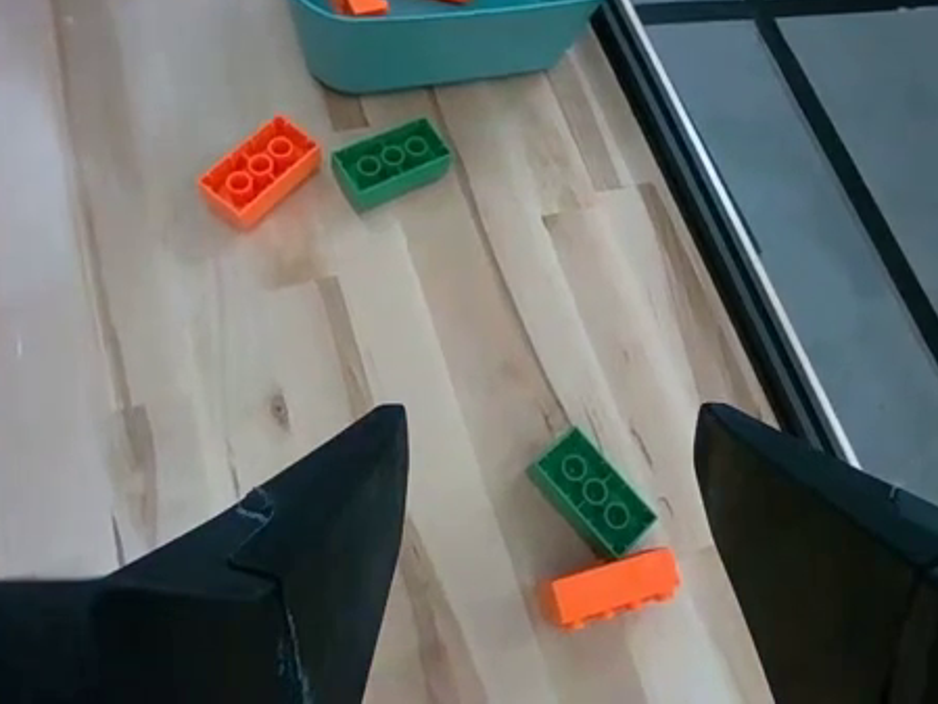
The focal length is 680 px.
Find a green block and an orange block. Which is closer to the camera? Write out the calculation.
Green block: at (594, 487), depth ≈ 35.7 cm
Orange block: at (613, 583), depth ≈ 32.4 cm
Depths: 32.4 < 35.7
Closer: orange block
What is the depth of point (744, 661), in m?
0.355
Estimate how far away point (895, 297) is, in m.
1.559
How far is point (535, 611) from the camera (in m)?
0.342
